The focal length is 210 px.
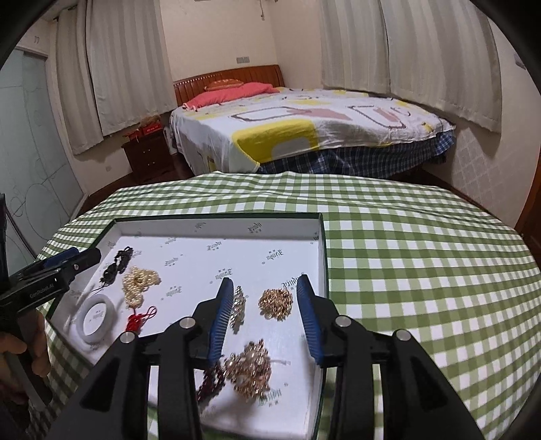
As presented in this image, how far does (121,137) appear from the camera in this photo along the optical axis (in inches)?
69.77

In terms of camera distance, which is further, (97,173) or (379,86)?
(97,173)

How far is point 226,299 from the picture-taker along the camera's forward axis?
0.332ft

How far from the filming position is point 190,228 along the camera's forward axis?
0.266 m

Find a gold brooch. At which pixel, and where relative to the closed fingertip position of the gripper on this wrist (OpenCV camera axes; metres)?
(249, 372), offset (-0.011, 0.062, -0.007)

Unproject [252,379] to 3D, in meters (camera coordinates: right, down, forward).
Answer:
(-0.008, 0.103, 0.119)

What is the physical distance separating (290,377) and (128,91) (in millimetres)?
2563

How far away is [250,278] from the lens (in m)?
0.209

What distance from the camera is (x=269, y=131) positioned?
44.1cm

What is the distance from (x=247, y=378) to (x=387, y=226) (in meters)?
0.233

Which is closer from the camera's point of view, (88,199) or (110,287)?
(110,287)

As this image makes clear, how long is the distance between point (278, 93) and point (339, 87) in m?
0.595

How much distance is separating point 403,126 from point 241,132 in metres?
0.736

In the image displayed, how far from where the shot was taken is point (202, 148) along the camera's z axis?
0.688 metres

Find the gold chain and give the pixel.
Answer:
[276,303]

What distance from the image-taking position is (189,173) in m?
1.838

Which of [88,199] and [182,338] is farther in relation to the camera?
[88,199]

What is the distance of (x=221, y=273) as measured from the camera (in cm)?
21.8

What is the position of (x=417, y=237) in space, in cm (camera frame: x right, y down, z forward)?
(19.9, 0.7, 21.4)
